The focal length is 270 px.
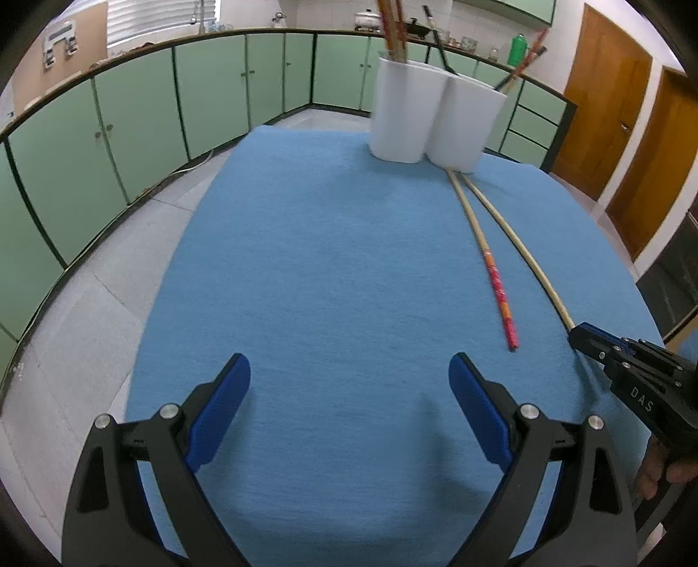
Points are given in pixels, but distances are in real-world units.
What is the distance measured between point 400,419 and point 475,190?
256mm

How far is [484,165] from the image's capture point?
336 millimetres

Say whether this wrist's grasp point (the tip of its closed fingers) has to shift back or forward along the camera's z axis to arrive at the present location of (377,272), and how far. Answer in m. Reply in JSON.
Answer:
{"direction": "forward", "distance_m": 0.050}

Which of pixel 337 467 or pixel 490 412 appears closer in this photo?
pixel 490 412

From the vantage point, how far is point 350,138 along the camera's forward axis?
1.086 ft

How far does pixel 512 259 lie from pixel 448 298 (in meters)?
0.09

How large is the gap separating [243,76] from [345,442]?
71.18 inches

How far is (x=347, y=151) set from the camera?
29.7cm

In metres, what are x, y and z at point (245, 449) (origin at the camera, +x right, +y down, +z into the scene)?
(-0.050, 0.078, 0.105)

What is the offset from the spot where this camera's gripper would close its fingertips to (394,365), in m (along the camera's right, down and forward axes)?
(0.024, 0.008, 0.010)

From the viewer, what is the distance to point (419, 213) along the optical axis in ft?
0.75

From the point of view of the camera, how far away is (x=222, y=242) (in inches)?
7.34

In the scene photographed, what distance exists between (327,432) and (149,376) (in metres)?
0.11

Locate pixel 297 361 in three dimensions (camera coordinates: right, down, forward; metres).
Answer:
(-0.028, 0.040, 0.137)

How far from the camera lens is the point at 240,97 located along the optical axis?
4.069ft

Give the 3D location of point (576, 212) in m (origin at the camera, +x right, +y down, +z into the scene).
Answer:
(0.370, -0.121, 0.312)

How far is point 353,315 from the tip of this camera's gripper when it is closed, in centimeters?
3.2

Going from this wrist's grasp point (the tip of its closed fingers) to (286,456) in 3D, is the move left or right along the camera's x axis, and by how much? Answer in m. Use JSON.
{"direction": "left", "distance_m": 0.030}

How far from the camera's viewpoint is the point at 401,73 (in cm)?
19.6

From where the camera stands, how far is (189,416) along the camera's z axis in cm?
6.7

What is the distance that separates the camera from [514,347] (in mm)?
150

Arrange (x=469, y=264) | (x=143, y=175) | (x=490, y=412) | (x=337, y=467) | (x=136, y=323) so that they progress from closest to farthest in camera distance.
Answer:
(x=490, y=412) → (x=337, y=467) → (x=469, y=264) → (x=136, y=323) → (x=143, y=175)

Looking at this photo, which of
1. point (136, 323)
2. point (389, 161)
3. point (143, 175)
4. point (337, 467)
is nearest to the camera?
point (337, 467)

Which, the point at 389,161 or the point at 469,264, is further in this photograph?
the point at 389,161

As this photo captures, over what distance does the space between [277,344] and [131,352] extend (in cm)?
79.2

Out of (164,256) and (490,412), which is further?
(164,256)

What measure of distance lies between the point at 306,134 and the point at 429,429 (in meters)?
0.37
